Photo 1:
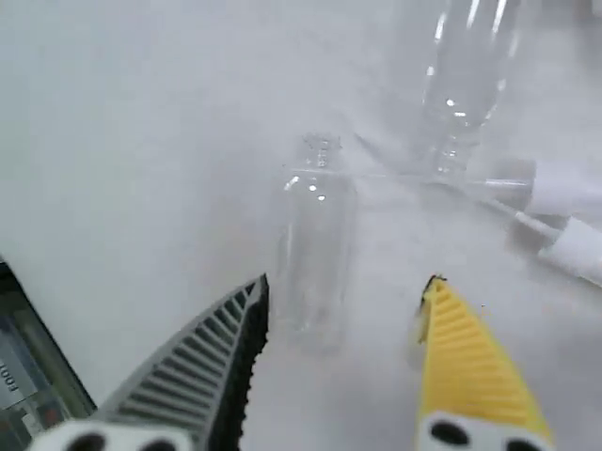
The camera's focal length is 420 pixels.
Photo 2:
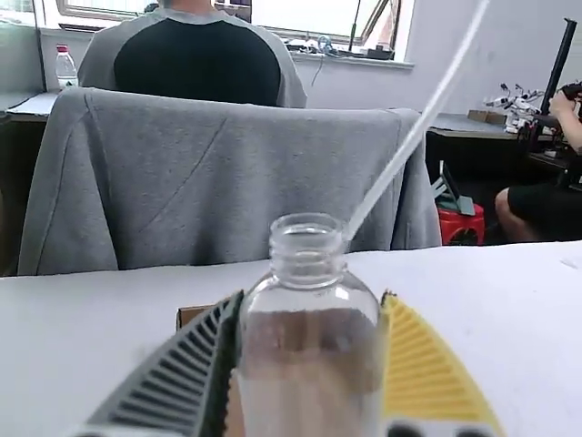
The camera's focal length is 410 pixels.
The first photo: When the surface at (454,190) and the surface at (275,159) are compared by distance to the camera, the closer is the surface at (454,190).
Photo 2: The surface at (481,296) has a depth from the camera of 48.7 cm.
